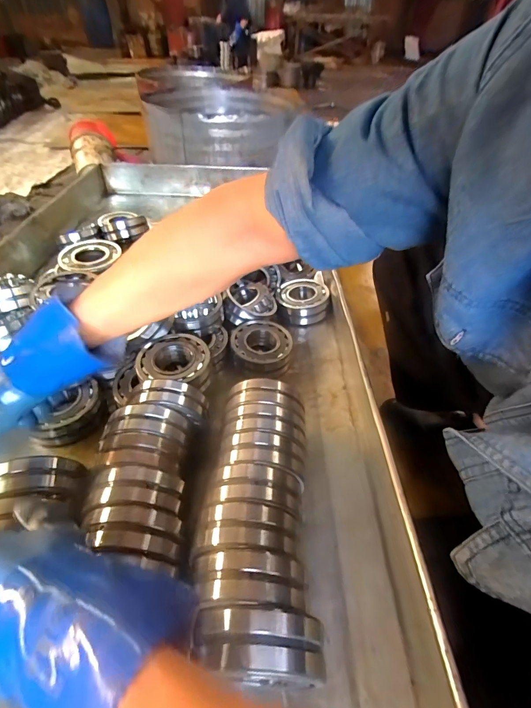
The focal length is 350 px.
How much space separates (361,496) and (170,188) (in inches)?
48.02

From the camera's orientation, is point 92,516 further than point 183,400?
No

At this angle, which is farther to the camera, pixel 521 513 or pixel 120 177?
pixel 120 177

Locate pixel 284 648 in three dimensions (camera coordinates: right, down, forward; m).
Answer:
(0.014, 0.233, 0.280)

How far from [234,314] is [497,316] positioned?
1.665 ft

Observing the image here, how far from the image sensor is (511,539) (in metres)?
0.212

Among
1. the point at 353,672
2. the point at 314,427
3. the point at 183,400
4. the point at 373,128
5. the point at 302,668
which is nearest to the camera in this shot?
the point at 373,128

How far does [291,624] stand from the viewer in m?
0.294

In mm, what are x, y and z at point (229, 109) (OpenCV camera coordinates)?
(-183, -1214, 1690)

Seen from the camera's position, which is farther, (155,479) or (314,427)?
(314,427)

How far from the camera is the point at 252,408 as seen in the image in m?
0.450

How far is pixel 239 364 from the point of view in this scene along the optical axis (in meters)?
0.652

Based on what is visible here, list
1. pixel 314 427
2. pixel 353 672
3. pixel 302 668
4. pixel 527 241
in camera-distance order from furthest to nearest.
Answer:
pixel 314 427, pixel 353 672, pixel 302 668, pixel 527 241

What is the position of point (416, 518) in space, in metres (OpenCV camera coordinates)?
(0.255, 0.277, 0.598)

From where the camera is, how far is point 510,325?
249 millimetres

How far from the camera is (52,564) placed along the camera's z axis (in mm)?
249

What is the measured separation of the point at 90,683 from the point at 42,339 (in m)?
0.293

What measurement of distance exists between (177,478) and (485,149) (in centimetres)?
39.9

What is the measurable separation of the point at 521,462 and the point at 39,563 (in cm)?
32.2

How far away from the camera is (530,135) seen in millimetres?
163

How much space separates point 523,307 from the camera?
23.6 cm

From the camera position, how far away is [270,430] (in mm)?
426

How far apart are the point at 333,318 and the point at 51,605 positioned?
637 millimetres
